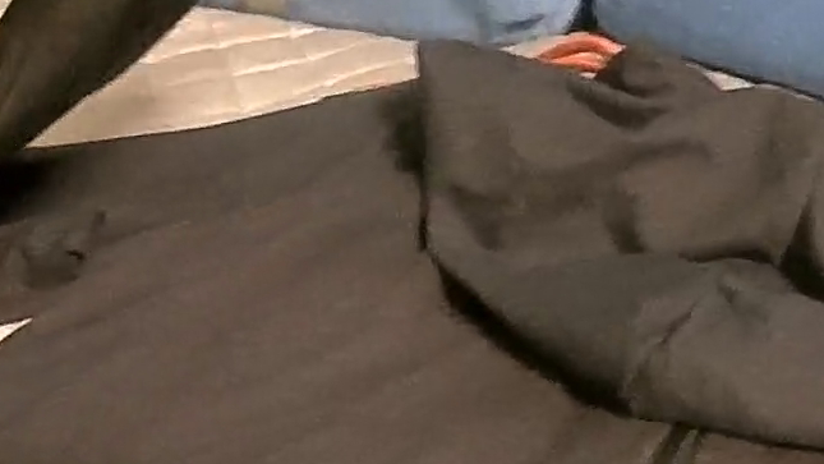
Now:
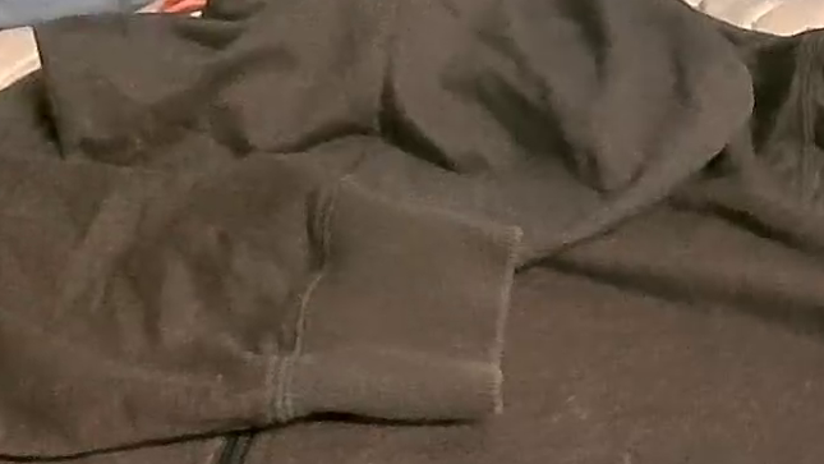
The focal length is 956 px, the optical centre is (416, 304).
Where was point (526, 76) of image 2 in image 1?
out of view
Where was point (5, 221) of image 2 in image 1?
[354, 253]
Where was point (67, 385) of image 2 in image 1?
out of view
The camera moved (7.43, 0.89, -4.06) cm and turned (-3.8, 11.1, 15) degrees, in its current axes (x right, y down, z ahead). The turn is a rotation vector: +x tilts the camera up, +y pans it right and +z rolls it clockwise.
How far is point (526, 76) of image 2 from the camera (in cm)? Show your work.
Match in image 1: out of view, so can't triangulate
Depth by eye ≈ 36.2 cm
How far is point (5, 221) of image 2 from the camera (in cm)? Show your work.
Match in image 1: (354, 253)
Lens distortion: too large to triangulate
Depth by eye ≈ 35.4 cm
